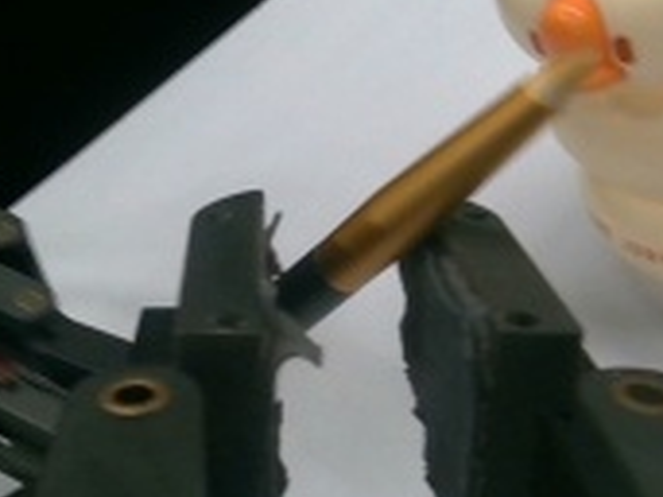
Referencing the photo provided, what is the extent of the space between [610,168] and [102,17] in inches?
40.81

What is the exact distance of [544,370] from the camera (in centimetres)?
7.8

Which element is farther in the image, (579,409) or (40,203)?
(40,203)

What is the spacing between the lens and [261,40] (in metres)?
0.520

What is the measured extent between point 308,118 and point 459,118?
9.1cm

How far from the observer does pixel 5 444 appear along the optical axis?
15.0 cm

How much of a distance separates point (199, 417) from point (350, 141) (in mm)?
313

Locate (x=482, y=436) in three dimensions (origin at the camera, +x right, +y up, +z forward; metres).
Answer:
(0.014, -0.017, 0.079)

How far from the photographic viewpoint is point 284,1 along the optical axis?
21.60 inches

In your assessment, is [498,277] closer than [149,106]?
Yes

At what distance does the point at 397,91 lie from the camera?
1.272 feet

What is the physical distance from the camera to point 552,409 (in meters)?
0.079

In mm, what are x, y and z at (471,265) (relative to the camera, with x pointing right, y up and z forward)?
(14, -2, 90)

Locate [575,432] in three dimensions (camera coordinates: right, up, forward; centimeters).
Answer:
(2.0, -1.5, 7.3)

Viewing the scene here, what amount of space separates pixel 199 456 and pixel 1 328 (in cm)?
11.5

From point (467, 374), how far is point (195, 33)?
3.899 feet

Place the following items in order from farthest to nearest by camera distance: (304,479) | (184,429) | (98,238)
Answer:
1. (98,238)
2. (304,479)
3. (184,429)

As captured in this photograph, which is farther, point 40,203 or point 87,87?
point 87,87

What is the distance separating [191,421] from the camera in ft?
0.222

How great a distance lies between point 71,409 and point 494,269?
0.044 meters

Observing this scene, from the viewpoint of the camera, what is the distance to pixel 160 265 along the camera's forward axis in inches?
14.82

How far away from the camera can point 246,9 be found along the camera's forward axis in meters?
1.237

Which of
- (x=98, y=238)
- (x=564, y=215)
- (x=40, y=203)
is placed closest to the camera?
(x=564, y=215)
